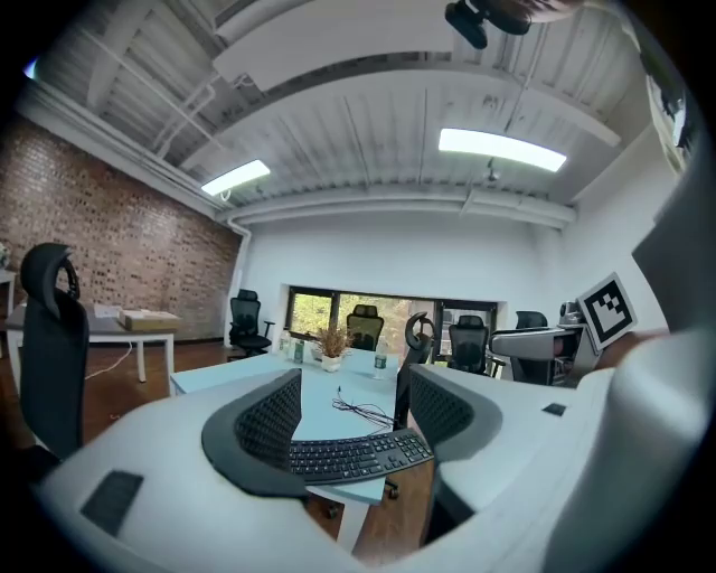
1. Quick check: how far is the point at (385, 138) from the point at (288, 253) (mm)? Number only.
2427
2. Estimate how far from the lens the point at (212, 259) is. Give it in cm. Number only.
272.5
